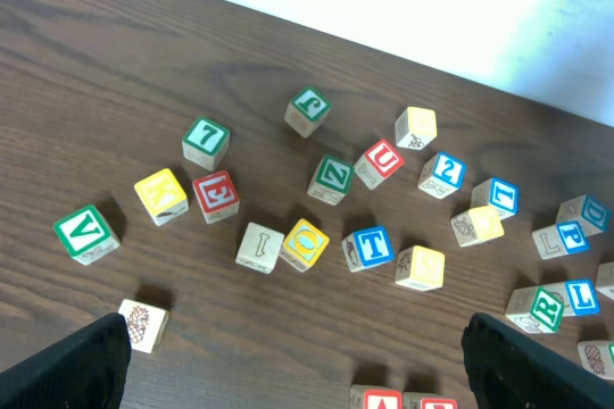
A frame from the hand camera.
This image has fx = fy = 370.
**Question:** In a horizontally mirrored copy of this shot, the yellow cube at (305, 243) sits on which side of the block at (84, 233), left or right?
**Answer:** left

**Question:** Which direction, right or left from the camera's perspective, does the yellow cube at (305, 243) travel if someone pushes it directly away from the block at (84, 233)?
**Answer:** right

